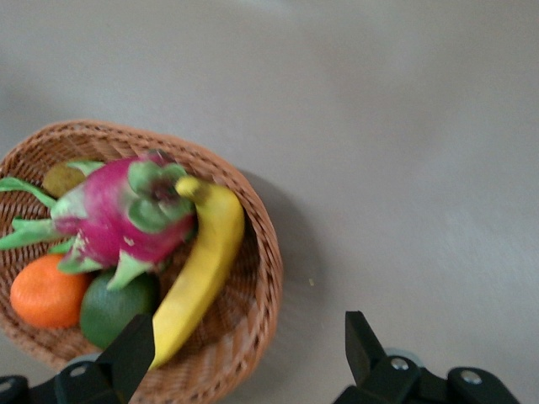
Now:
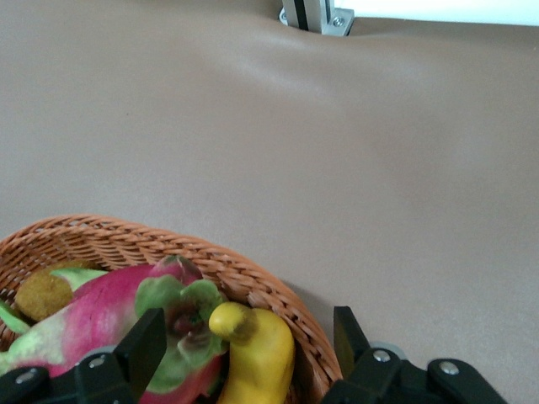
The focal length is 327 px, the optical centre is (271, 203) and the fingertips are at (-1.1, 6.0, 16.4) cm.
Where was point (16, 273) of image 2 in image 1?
[39, 168]
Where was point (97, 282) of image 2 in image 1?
[101, 170]
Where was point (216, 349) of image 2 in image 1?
[186, 209]
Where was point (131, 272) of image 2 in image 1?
[124, 162]
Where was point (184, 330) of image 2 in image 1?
[164, 197]
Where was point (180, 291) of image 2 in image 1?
[159, 172]
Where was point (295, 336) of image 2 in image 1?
[241, 203]
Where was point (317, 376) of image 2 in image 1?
[255, 228]
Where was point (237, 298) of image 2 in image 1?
[205, 181]
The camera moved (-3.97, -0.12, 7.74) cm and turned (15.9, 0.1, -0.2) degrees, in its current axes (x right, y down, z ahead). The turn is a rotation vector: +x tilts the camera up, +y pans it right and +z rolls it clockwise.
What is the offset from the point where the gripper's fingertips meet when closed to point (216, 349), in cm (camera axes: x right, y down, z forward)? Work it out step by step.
Same point in image 1: (186, 209)
Lens distortion: small
Without the rotation = (186, 209) rotated by (-15.9, -0.1, 0.2) degrees = (181, 302)
Parallax in y = 302 - 349 = -47 px
Pixels from centre = 302 - 203 = 99 px
Depth = (focal length * move down - pixels from centre * move ahead) / parallax = (327 * (-0.12) - 99 * 7.74) / (-47) = (-39.24 - 766.26) / (-47) = -805.5 / (-47) = 17.1 cm
Right of the camera = (x - centre x) * depth / focal length = (216 - 271) * 17.1 / 327 = -2.9 cm
Down from the camera = (y - centre y) * depth / focal length = (349 - 203) * 17.1 / 327 = 7.6 cm
Offset = (right, down, depth) - fingertips = (-2.9, 7.6, 17.1) - (-1.1, 6.0, 16.4) = (-1.8, 1.6, 0.7) cm
Between the fingers? maybe
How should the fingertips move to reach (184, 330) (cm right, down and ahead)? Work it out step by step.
Same point in image 1: (164, 197)
Lens distortion: small
Without the rotation = (164, 197) rotated by (-15.9, -0.1, 0.2) degrees = (160, 289)
Parallax in y = 289 - 330 = -41 px
Pixels from centre = 289 - 203 = 86 px
Depth = (focal length * move down - pixels from centre * move ahead) / parallax = (327 * (-0.12) - 86 * 7.74) / (-41) = (-39.24 - 665.64) / (-41) = -704.88 / (-41) = 17.2 cm
Right of the camera = (x - centre x) * depth / focal length = (184 - 271) * 17.2 / 327 = -4.6 cm
Down from the camera = (y - centre y) * depth / focal length = (330 - 203) * 17.2 / 327 = 6.7 cm
Offset = (right, down, depth) - fingertips = (-4.6, 6.7, 17.2) - (-1.1, 6.0, 16.4) = (-3.5, 0.7, 0.8) cm
Between the fingers? maybe
